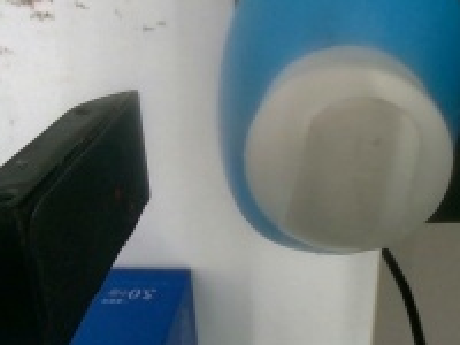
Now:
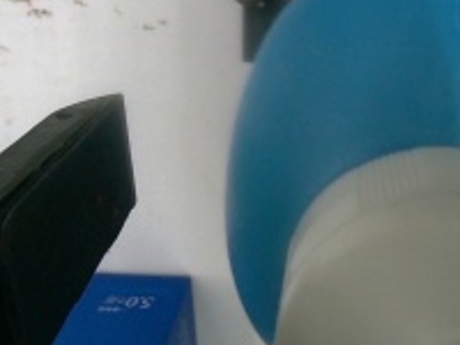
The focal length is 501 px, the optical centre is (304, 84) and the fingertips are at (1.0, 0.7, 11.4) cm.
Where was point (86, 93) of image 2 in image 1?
[92, 92]
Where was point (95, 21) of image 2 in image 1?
[96, 23]
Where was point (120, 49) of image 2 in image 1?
[121, 50]
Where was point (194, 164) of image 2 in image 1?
[193, 159]
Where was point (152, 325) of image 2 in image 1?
[155, 315]
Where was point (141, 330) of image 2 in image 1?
[144, 320]
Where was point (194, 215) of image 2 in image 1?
[193, 209]
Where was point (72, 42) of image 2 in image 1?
[74, 44]
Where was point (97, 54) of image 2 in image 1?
[99, 54]
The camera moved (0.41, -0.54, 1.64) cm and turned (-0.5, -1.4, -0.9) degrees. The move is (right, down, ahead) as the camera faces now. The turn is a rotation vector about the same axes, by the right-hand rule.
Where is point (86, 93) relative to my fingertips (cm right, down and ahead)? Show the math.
Match in image 1: (92, 92)
Lens distortion: small, but the point shifts too little to triangulate reliably
Depth by eye: about 32.8 cm
Right of the camera = (x - centre x) * depth / focal length = (86 - 304) * 32.8 / 501 = -14.3 cm
Down from the camera = (y - centre y) * depth / focal length = (93 - 84) * 32.8 / 501 = 0.6 cm
From the fingertips = (right, down, depth) - fingertips = (-14.3, 0.6, 32.8) - (1.0, 0.7, 11.4) = (-15.3, -0.1, 21.4) cm
Between the fingers? no
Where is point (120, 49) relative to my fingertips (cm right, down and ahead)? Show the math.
Match in image 1: (121, 50)
Lens distortion: small
With the camera's turn undone = (121, 50) rotated by (0.5, 1.4, 0.9) degrees = (135, 43)
Shift in x = 135 - 120 = 15 px
Pixels from centre = 135 - 304 = -169 px
Depth = (focal length * move right - pixels from centre * move ahead) / shift = (501 * 0.41 - (-169) * 1.64) / 15 = (205.41 - (-277.16)) / 15 = 482.57 / 15 = 32.2 cm
Right of the camera = (x - centre x) * depth / focal length = (120 - 304) * 32.2 / 501 = -11.8 cm
Down from the camera = (y - centre y) * depth / focal length = (49 - 84) * 32.2 / 501 = -2.2 cm
From the fingertips = (right, down, depth) - fingertips = (-11.8, -2.2, 32.2) - (1.0, 0.7, 11.4) = (-12.8, -2.9, 20.8) cm
Between the fingers? no
